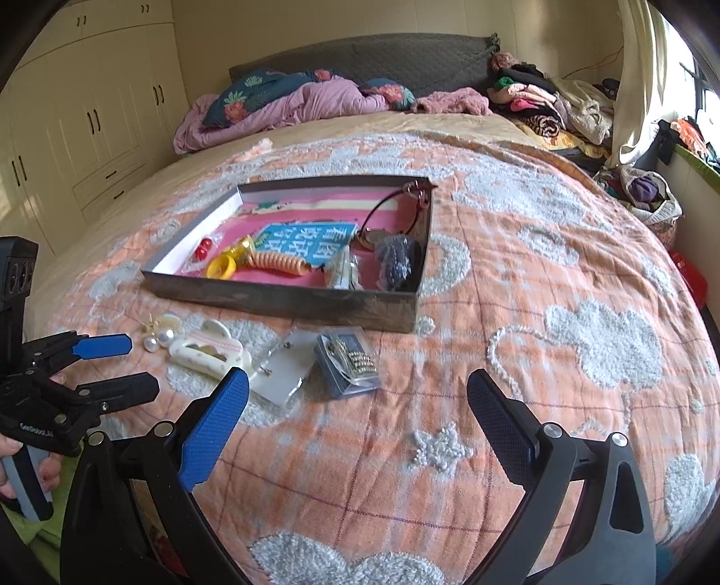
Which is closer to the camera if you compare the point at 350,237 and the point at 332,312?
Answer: the point at 332,312
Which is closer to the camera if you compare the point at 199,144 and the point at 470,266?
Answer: the point at 470,266
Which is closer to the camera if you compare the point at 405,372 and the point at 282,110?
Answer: the point at 405,372
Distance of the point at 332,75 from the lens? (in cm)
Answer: 142.9 cm
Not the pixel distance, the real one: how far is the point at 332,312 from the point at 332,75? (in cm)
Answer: 194.3 cm
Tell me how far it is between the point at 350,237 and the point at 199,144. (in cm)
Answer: 160.4 cm
